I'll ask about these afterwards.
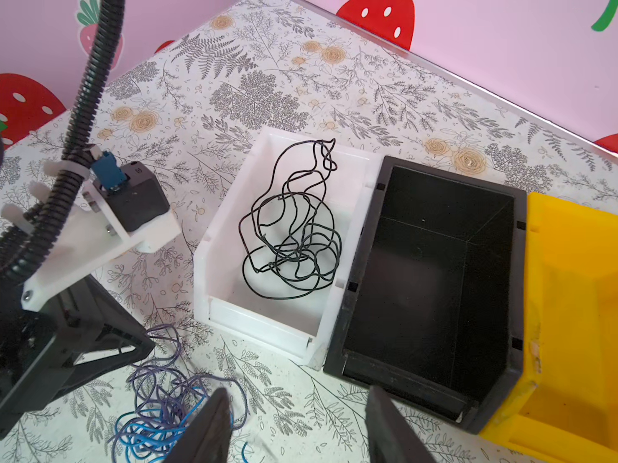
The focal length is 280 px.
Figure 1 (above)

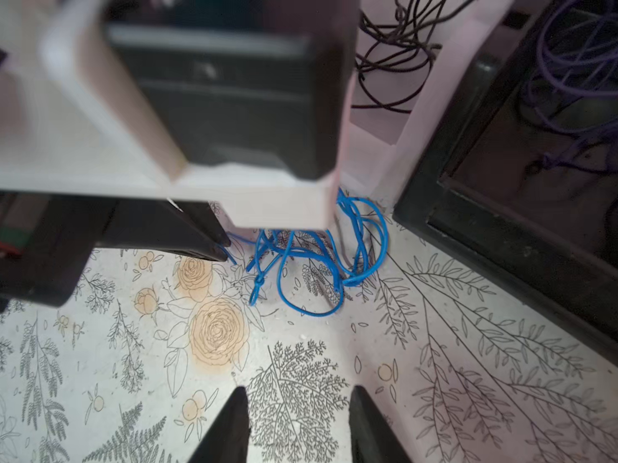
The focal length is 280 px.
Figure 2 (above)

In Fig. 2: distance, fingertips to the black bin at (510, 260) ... 10.0 cm
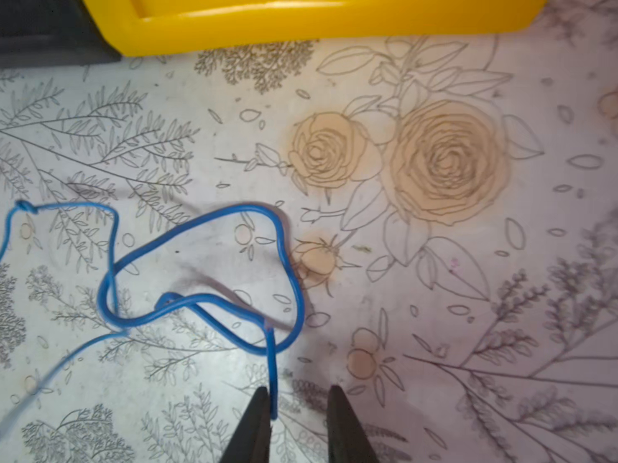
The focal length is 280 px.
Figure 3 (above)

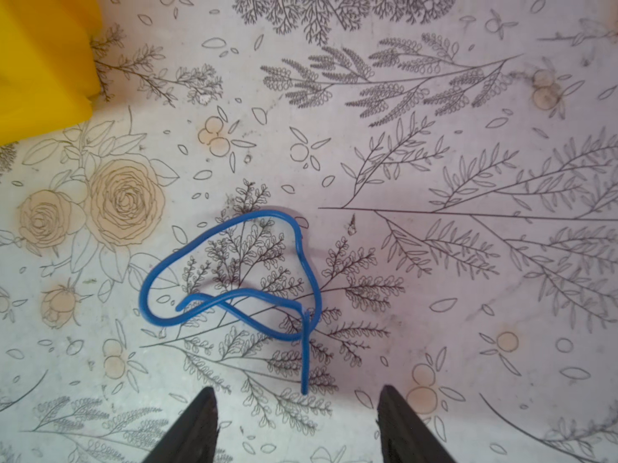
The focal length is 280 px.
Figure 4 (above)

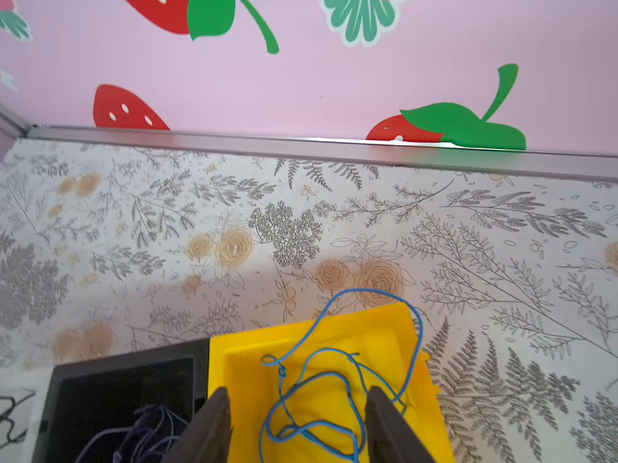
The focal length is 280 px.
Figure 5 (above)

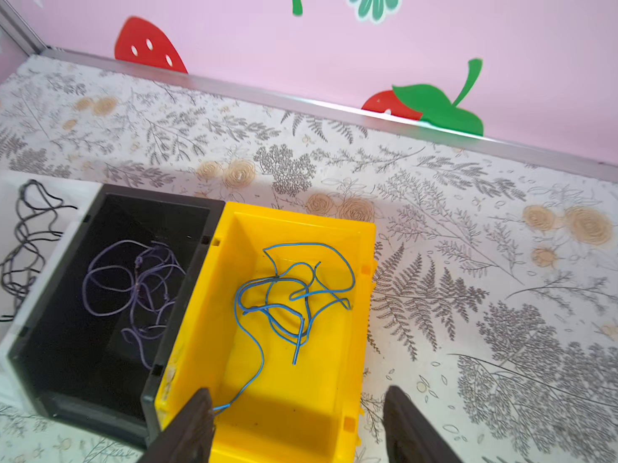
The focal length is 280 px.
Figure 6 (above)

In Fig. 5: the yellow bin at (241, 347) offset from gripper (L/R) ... 3.3 cm to the left
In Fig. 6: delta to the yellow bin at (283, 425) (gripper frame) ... 1.0 cm to the left, 13.7 cm down, 7.9 cm forward
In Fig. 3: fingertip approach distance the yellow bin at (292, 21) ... 2.9 cm
